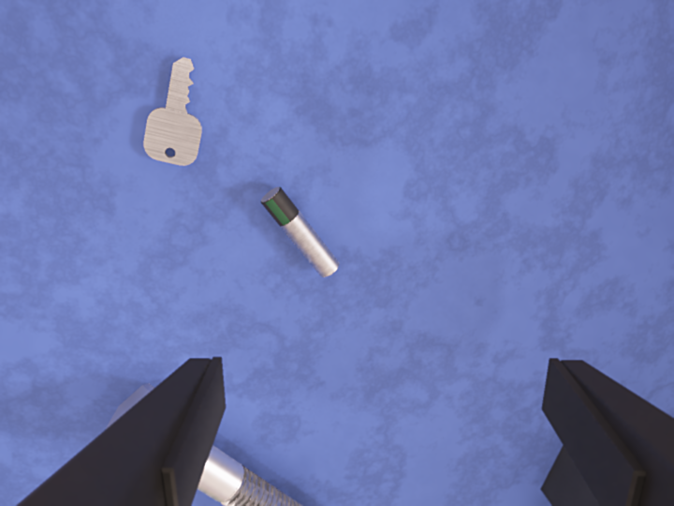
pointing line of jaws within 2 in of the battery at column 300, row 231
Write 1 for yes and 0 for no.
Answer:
1
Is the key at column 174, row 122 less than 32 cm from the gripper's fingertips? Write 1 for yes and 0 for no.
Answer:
1
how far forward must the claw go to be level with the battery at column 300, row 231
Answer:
10.3 cm.
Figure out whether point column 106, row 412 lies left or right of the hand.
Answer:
Left for point column 106, row 412.
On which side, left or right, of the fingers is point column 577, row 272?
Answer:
Right, I think.
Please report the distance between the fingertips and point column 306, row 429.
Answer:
It measures 16.4 cm.
